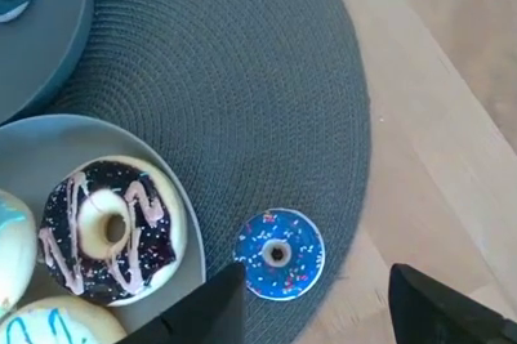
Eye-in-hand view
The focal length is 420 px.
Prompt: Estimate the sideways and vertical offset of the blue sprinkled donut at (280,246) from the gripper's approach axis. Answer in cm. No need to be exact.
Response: Left: 1 cm and down: 4 cm

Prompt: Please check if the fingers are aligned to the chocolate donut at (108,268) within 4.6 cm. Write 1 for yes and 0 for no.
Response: 0

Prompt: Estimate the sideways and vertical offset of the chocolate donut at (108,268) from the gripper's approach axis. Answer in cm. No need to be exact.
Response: Left: 10 cm and down: 4 cm

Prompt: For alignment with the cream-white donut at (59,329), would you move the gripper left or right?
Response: Left

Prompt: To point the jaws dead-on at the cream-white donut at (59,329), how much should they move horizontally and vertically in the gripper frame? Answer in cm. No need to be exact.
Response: Left: 13 cm and down: 7 cm

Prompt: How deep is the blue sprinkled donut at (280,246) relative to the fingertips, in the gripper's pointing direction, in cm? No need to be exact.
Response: ~11 cm

